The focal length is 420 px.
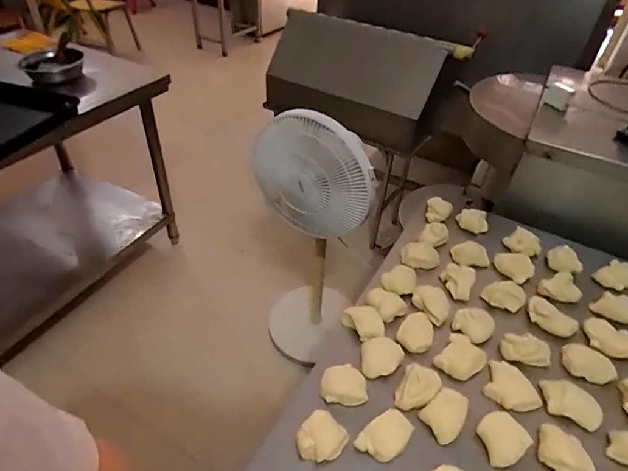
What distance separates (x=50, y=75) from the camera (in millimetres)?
1603

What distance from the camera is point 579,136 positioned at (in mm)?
968

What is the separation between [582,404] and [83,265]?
1763 mm

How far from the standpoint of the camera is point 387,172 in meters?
1.909

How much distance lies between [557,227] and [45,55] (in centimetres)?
194.3

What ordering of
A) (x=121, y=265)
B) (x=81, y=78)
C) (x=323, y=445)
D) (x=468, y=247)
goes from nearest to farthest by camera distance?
(x=323, y=445)
(x=468, y=247)
(x=81, y=78)
(x=121, y=265)

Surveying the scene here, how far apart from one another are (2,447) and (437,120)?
1885 mm

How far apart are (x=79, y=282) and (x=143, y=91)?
0.827 meters

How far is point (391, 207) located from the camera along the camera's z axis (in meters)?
2.091

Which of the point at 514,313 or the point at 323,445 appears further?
the point at 514,313

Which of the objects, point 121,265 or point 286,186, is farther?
point 121,265

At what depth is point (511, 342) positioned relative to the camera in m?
0.681

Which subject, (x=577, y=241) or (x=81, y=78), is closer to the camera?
(x=577, y=241)

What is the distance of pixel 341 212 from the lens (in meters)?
1.040

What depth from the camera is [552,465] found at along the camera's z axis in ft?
1.821

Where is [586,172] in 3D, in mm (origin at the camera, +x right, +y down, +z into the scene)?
(578, -133, 886)

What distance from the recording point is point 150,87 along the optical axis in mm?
1556

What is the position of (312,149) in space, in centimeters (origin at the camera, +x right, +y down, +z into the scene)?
(-0.4, -22.7, 110.2)

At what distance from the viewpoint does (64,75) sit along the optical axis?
1.621 meters

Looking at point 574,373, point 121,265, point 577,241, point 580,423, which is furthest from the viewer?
point 121,265

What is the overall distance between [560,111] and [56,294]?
191.3 centimetres

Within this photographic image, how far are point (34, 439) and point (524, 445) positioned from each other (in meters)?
0.559

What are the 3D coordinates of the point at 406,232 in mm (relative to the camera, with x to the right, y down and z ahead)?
(213, -6, 964)
